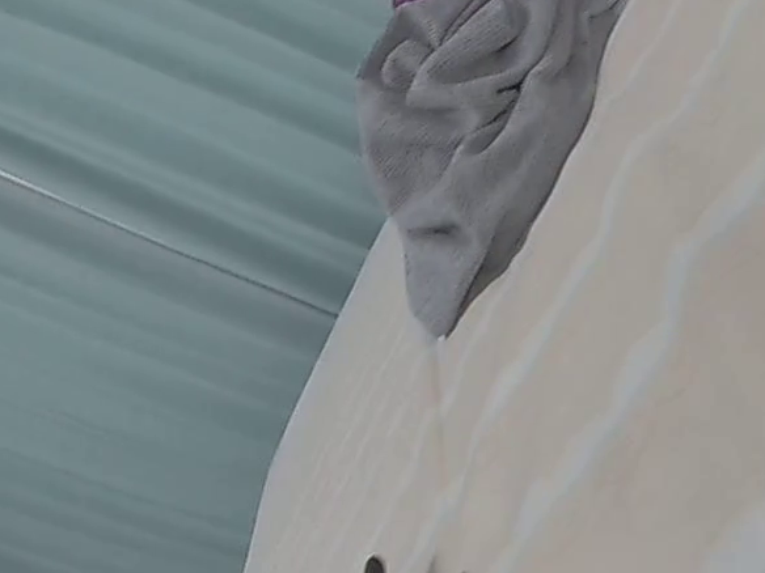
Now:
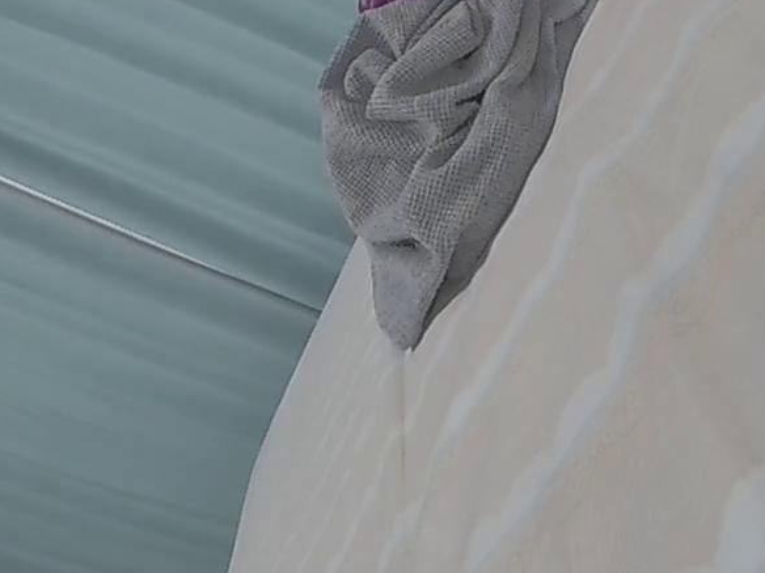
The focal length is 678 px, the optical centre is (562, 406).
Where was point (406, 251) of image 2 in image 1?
[443, 238]
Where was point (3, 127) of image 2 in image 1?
[22, 129]
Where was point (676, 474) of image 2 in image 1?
[744, 416]
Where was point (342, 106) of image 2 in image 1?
[381, 95]
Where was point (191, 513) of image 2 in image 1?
[205, 515]
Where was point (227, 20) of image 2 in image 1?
[246, 23]
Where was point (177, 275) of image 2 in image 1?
[194, 277]
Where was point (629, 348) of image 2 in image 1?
[686, 307]
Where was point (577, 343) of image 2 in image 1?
[629, 309]
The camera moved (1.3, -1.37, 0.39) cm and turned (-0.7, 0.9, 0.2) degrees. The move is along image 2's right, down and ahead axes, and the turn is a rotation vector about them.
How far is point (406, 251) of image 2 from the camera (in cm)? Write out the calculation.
In image 1: (443, 238)
Lens distortion: small
Without the rotation = (443, 238) rotated by (0.7, -0.9, -0.2) degrees = (431, 229)
Disparity in x = 431 - 406 = 25 px
Pixels from centre = 431 - 562 = -131 px
Depth = (focal length * move right - pixels from centre * move ahead) / disparity = (678 * 1.3 - (-131) * 0.39) / 25 = (881.4 - (-51.09)) / 25 = 932.49 / 25 = 37.3 cm
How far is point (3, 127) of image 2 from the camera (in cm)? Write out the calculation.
In image 1: (22, 129)
Lens distortion: too large to triangulate
Estimated depth: about 128.6 cm
